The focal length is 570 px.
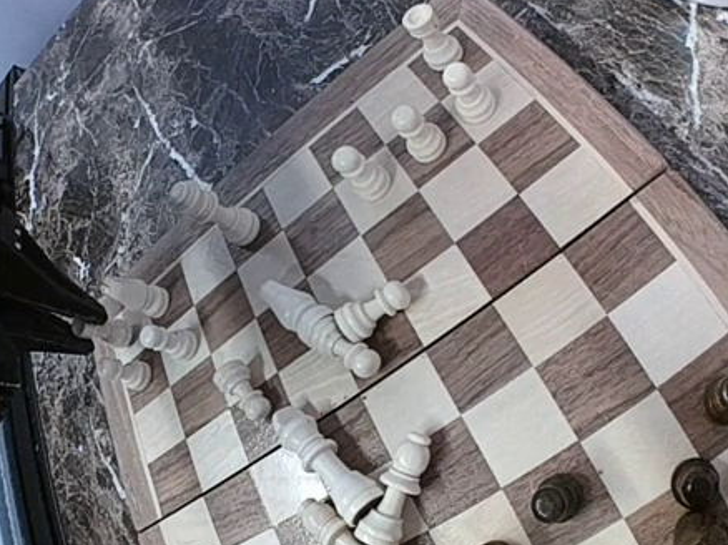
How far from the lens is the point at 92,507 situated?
0.308m

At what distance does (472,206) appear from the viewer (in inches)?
8.51

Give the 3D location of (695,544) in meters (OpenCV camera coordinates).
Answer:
(0.085, 0.067, 0.116)

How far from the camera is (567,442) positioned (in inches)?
6.85

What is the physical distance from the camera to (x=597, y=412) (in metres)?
0.172

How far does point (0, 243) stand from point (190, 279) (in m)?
0.102

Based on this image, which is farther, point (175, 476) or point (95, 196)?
point (95, 196)

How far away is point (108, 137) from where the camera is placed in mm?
421

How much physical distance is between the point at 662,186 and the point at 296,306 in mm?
146

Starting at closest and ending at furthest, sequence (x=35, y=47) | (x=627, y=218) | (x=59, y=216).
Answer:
(x=627, y=218)
(x=59, y=216)
(x=35, y=47)

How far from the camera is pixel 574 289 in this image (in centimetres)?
18.8

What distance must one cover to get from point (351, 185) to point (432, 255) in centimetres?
4.6

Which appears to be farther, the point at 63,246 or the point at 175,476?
the point at 63,246

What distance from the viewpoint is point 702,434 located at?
0.503 ft

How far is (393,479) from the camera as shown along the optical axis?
0.185 metres

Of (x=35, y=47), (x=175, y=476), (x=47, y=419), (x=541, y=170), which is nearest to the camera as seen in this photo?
(x=541, y=170)

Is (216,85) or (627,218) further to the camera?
(216,85)

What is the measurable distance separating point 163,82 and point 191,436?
279 mm

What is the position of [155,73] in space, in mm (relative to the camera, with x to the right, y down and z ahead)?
(-163, -159, 414)

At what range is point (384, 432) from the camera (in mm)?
206

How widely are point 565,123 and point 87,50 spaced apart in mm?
493

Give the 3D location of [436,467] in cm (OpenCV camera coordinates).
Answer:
(2.6, 6.9, 19.3)

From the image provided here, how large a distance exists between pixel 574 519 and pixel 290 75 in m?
0.282
